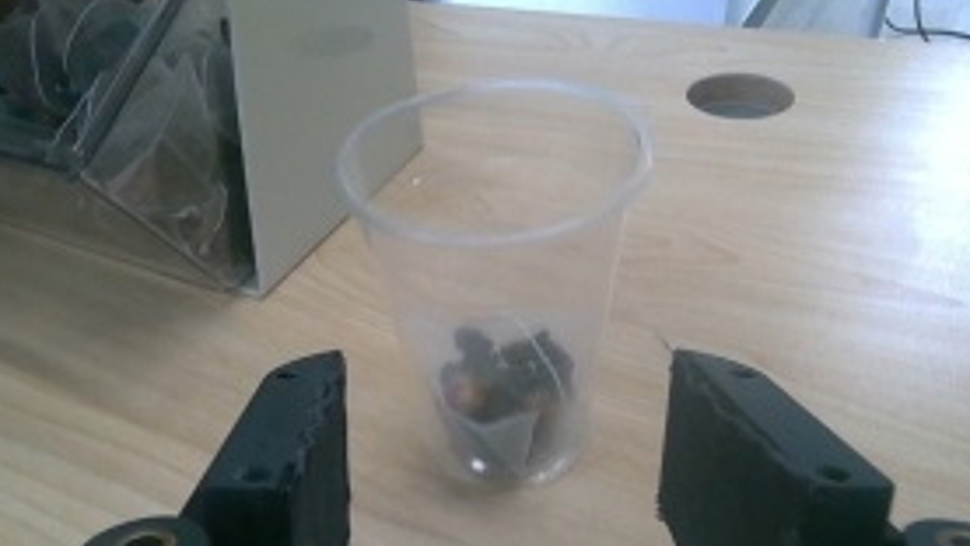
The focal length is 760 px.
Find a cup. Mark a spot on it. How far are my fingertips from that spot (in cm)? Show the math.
Where the fingertips would meet: at (503, 425), depth ≈ 11.2 cm
Cup: at (463, 236), depth ≈ 14.7 cm
Ahead = object depth − fingertip depth = 14.7 − 11.2 = 3.5 cm
Right of the fingertips ≈ -0.5 cm
Down from the fingertips ≈ -3.4 cm
Straight-line distance = √(ahead² + right² + down²) = √(3.5² + (-0.5)² + (-3.4)²) = 4.9 cm
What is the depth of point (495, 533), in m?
0.20
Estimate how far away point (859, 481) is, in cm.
7.3
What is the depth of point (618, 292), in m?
0.27
